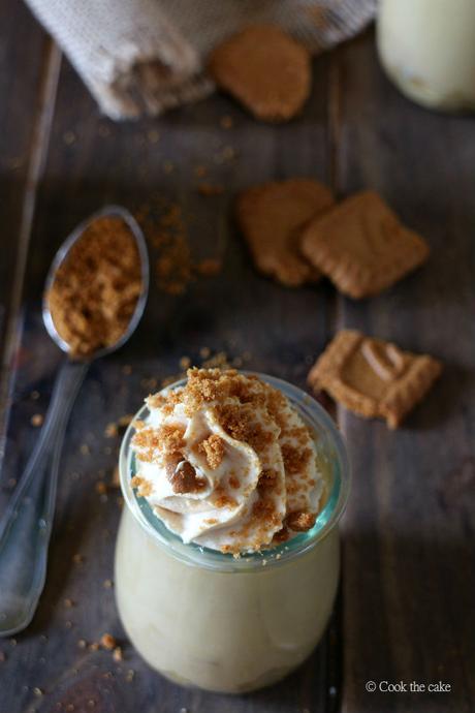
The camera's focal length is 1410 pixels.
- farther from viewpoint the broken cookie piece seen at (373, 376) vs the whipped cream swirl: the broken cookie piece
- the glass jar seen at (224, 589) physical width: 8.4 centimetres
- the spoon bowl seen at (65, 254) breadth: 3.8 centimetres
